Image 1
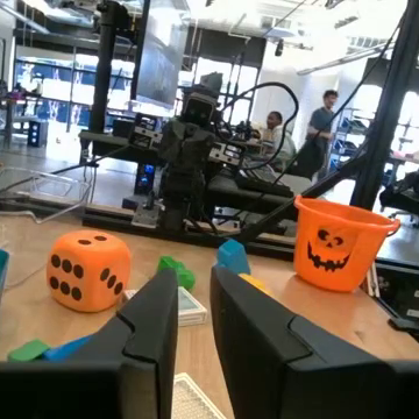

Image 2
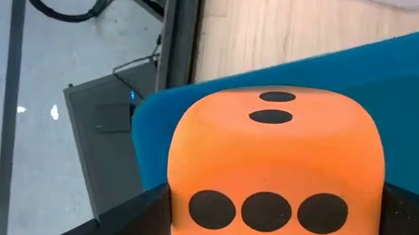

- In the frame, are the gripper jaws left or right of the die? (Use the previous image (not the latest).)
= right
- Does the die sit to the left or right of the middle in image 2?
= right
